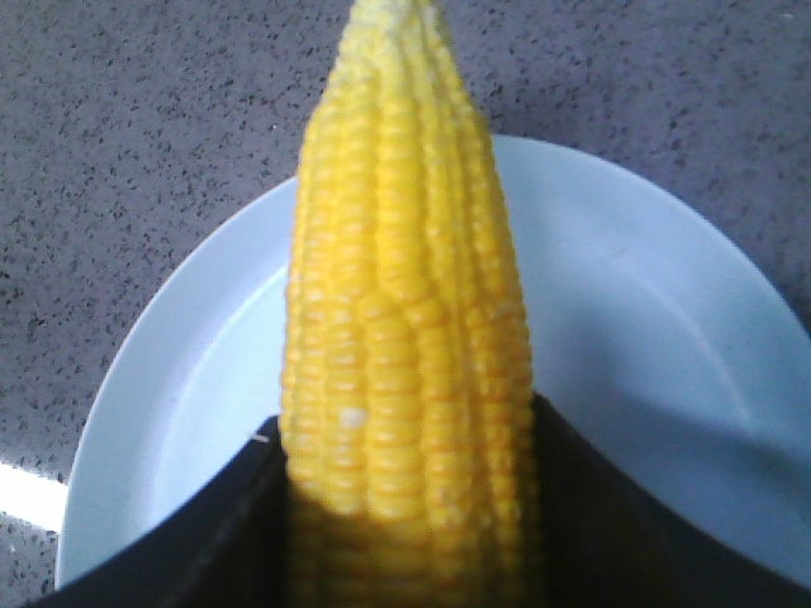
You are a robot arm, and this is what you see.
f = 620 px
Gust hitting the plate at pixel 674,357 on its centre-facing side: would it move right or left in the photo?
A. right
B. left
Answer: A.
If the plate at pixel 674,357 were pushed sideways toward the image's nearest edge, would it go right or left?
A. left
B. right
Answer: B.
